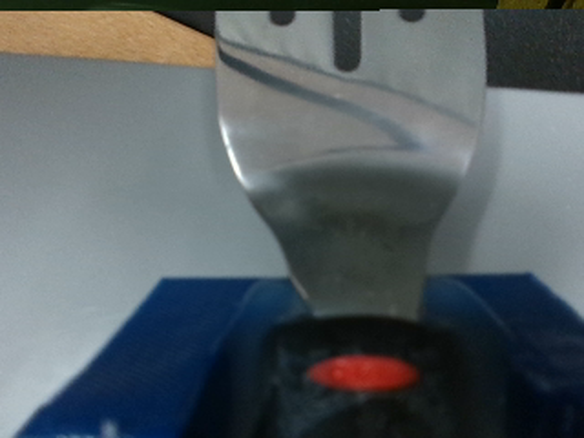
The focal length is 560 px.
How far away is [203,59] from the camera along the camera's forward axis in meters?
0.42

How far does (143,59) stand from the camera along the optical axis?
41.8 cm

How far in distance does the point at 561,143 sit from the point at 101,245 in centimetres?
9.6

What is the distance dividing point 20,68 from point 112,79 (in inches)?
0.82

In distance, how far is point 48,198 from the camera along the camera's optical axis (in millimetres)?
112

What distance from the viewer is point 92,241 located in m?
0.11

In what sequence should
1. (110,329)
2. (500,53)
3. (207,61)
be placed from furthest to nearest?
(207,61), (500,53), (110,329)

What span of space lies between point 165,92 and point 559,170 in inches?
3.33

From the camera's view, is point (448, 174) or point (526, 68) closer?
point (448, 174)

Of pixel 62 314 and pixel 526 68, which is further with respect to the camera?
pixel 526 68

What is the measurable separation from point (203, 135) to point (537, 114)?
7.2 cm

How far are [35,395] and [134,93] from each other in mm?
63

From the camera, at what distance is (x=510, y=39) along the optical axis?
0.30 meters

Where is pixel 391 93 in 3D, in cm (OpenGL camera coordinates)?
(1.8, 2.4, -10.9)

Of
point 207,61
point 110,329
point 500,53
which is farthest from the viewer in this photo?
point 207,61

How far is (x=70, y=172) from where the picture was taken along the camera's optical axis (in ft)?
0.38

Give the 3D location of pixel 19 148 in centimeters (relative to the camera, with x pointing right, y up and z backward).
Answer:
(-5.9, 1.4, -11.7)

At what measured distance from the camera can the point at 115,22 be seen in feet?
1.41

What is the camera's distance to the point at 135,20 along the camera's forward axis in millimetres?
429

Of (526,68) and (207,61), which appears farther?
(207,61)

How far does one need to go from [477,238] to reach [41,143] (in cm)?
9.1

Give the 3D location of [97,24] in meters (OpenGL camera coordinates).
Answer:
(-0.156, 0.148, -0.429)

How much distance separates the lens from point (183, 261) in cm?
10.7
